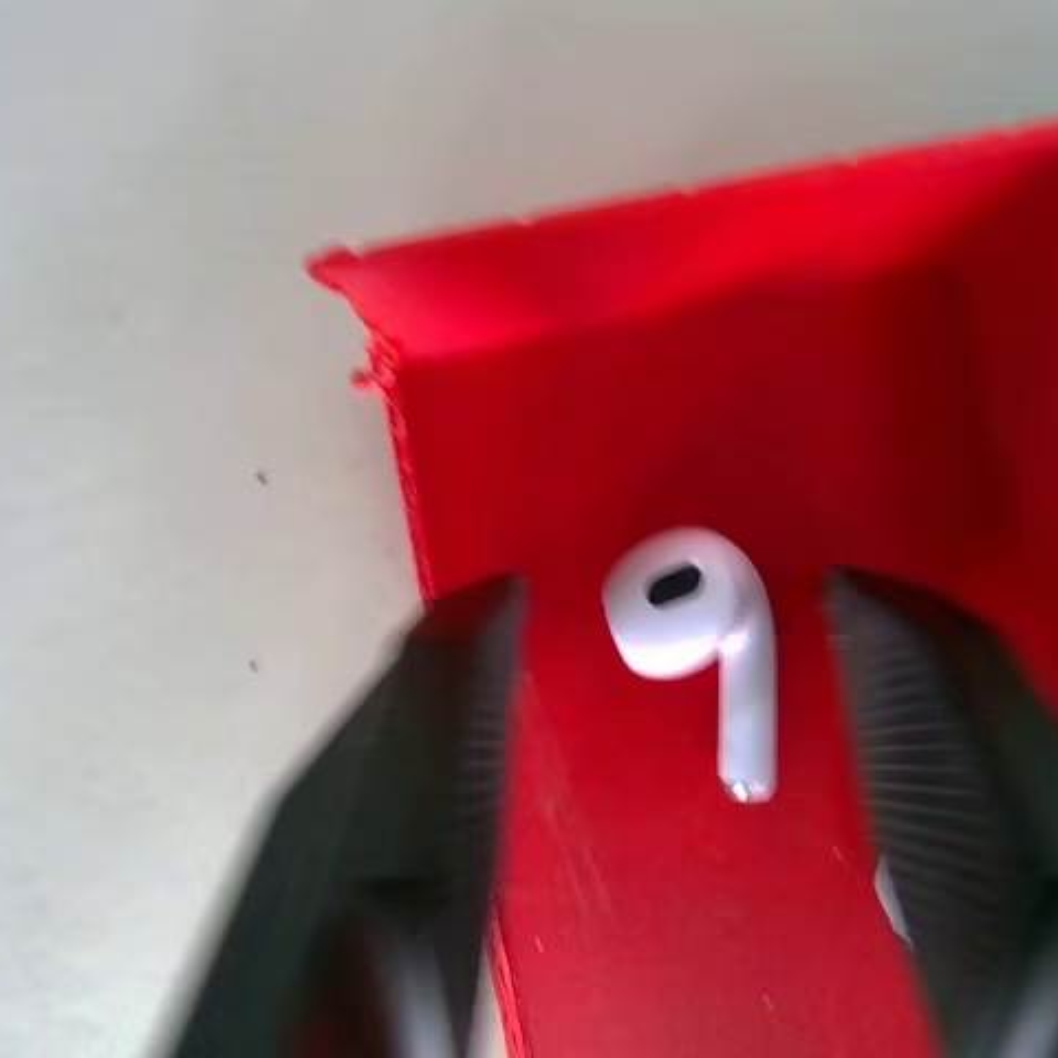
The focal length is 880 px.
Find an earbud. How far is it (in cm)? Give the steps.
Position in the image: (686, 600)
Edges: (635, 547), (774, 720)
Size in the image = √((774 - 635)² + (720 - 547)²) = 222 px
Real size ≈ 2.7 cm
Depth = focal length · real size / size in the image = 880 · 2.7 / 222 = 10.7 cm
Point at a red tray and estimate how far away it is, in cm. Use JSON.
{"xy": [873, 362], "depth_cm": 11.2}
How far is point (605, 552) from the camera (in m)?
0.109
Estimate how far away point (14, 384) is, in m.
0.121
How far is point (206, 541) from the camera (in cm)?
11.9
